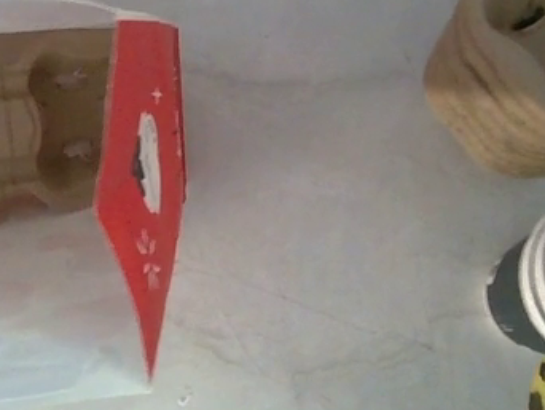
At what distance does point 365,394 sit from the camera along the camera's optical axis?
1.347 ft

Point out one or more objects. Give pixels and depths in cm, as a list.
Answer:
- table [338,233]: 43.2 cm

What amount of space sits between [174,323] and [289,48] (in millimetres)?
214

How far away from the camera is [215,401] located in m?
0.409

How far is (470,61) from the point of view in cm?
33.0

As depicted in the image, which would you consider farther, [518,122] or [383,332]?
[383,332]

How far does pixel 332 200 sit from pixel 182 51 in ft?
0.516

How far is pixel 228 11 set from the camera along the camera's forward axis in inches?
18.47

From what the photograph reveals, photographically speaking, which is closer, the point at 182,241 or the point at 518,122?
the point at 518,122

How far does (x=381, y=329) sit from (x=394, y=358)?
1.9 cm

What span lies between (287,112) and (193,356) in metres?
0.181

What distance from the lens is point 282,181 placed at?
0.440 meters

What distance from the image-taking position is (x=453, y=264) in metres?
0.428

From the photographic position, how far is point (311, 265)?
428 mm

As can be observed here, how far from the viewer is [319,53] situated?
46.1cm

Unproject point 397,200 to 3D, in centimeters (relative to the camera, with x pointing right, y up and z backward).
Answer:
(8.4, 0.4, -43.7)

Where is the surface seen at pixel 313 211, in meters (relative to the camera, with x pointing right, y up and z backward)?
(0.027, -0.004, -0.436)

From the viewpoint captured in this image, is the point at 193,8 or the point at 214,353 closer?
the point at 214,353
